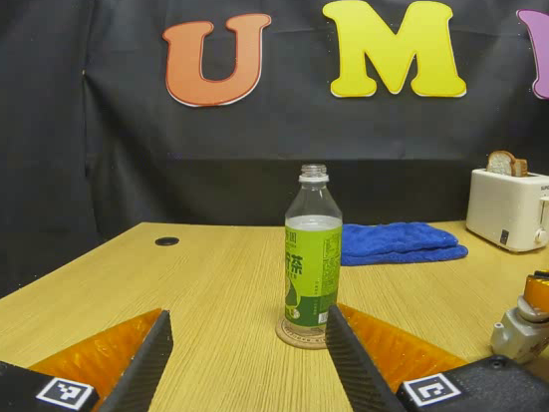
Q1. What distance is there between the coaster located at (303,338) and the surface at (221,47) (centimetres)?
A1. 73.4

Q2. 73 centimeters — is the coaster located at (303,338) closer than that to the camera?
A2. Yes

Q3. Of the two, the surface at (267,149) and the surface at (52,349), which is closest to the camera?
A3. surface at (52,349)

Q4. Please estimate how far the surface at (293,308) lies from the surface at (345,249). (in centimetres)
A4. 25.8

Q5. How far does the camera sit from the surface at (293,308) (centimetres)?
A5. 31.0

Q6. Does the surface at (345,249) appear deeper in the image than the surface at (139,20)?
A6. No

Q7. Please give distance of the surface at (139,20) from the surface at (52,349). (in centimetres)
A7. 91.9

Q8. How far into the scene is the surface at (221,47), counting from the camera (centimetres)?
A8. 69.3

